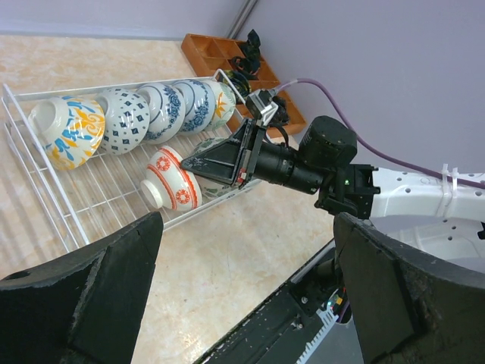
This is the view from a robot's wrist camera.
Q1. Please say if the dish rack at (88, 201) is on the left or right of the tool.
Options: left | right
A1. left

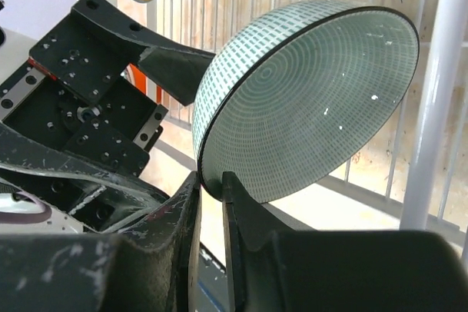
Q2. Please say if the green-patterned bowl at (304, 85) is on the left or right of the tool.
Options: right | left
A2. right

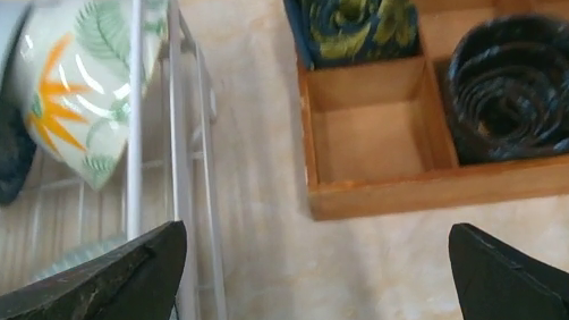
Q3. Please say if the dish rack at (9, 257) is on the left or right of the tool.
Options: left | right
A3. left

